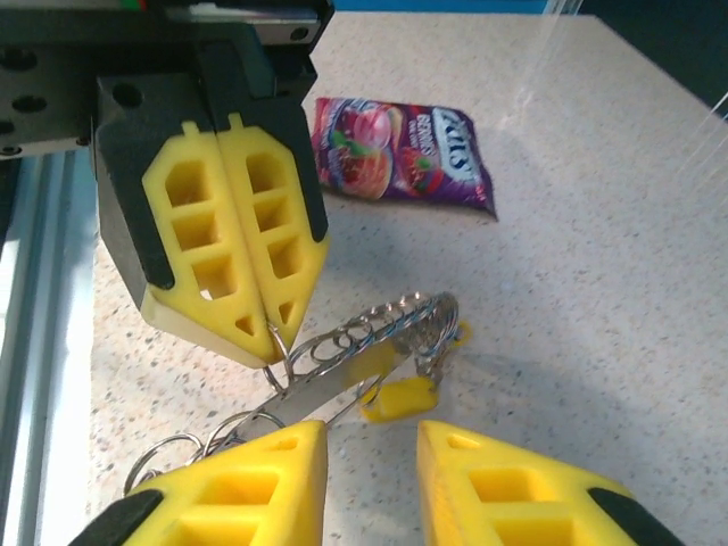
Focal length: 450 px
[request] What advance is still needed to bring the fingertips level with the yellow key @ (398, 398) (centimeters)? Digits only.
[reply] 12.7
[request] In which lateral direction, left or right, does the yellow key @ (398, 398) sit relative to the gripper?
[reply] right
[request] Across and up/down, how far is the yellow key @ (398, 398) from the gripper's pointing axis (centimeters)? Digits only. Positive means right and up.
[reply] 1.7, -10.0
